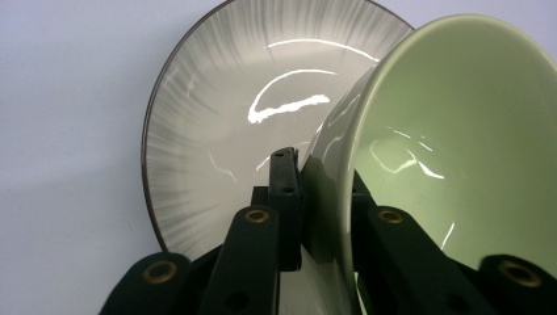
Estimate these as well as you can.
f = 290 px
Could you estimate how far the point at (393, 243) is from the camera? Measure in centimeters. -> 6.3 cm
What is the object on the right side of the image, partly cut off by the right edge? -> It is a light green bowl.
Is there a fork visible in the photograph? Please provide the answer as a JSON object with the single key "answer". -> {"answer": "no"}
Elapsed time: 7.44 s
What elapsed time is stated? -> The stated elapsed time is 7.44 s.
Camera distance of the point at (439, 78)? Measure in centimeters. -> 14.3 cm
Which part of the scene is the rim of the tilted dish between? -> The rim is between the two black jaws of the gripper.
